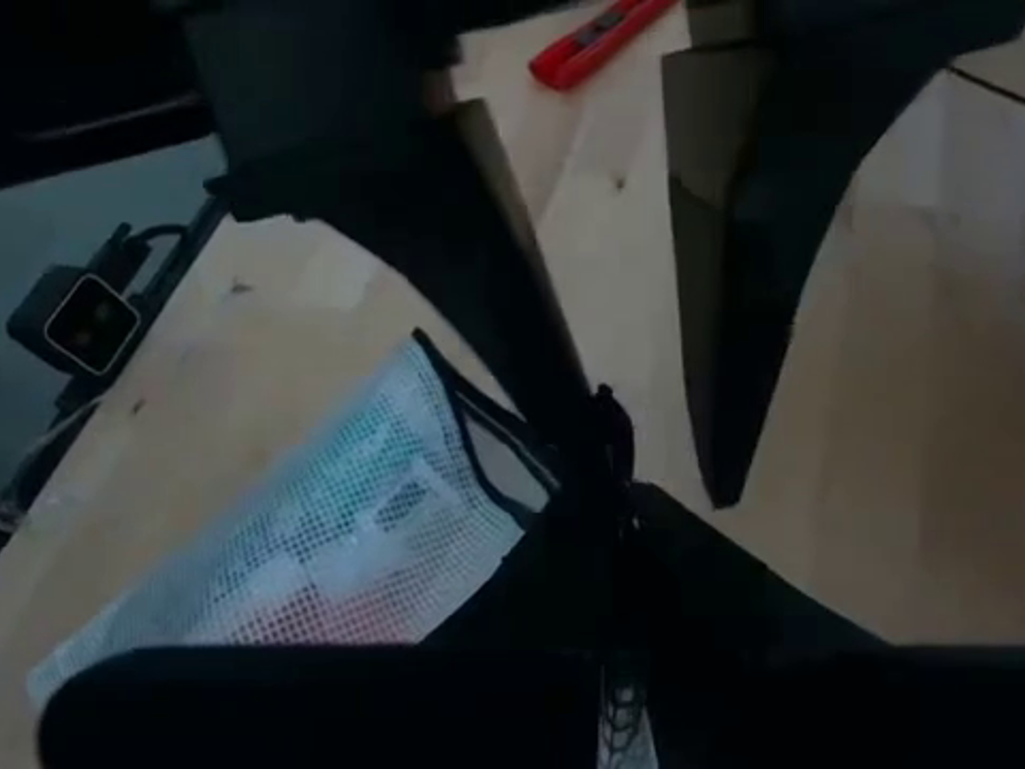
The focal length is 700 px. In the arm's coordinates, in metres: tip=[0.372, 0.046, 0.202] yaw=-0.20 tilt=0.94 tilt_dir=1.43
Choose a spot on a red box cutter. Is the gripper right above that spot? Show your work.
Red box cutter: at (575, 56)
Spot straight below the gripper: (617, 706)
Offset right in the image ≈ -0.008 m
Offset up in the image ≈ 0.408 m
Image right, in the arm's axes = (cos(yaw), sin(yaw)) = (cos(-0.20), sin(-0.20)) = (0.980, -0.199)
Image up, in the arm's axes = (-sin(yaw), cos(yaw)) = (0.199, 0.980)
Move = offset right × image right + offset up × image up = -0.008 × (0.980, -0.199) + 0.408 × (0.199, 0.980) = (0.073, 0.401) m
New position = tip + move = (0.372, 0.046) + (0.073, 0.401) = (0.445, 0.447) m
Length of the move = √(0.073² + 0.401²) = 0.408 m
Lined up (within 0.02 m)? 0.408 ≥ 0.02, so no
